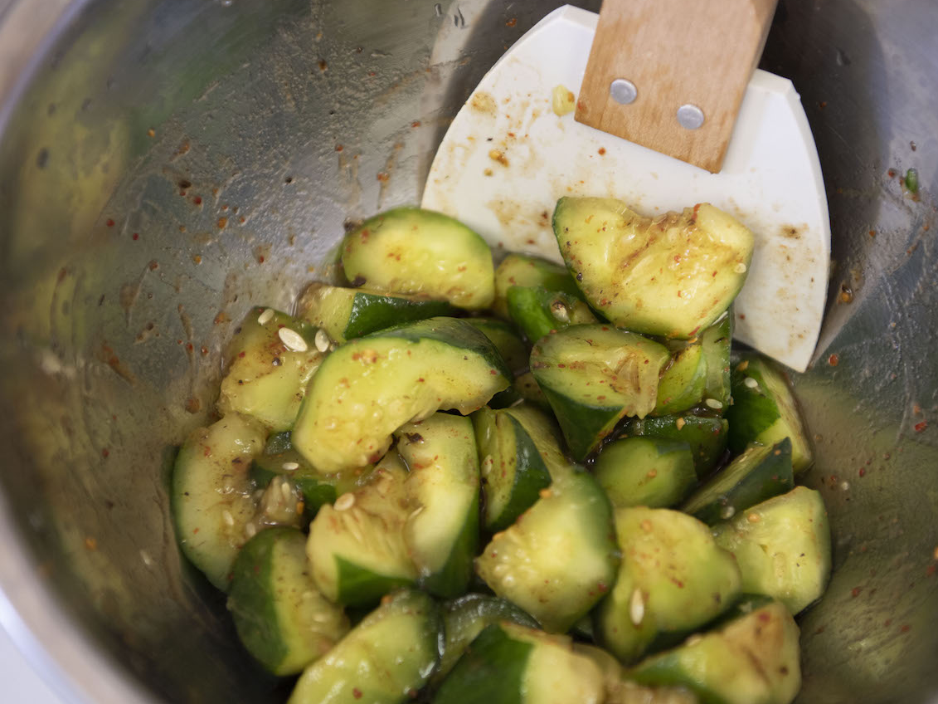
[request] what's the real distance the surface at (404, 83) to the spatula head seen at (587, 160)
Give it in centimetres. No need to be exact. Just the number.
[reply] 4
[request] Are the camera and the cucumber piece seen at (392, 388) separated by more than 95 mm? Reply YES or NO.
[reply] YES
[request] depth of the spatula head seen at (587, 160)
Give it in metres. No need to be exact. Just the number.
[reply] 0.24
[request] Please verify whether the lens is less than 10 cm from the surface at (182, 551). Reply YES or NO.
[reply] NO
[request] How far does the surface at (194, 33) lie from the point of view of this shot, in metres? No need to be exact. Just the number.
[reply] 0.22
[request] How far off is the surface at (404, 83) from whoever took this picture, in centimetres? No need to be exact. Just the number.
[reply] 25
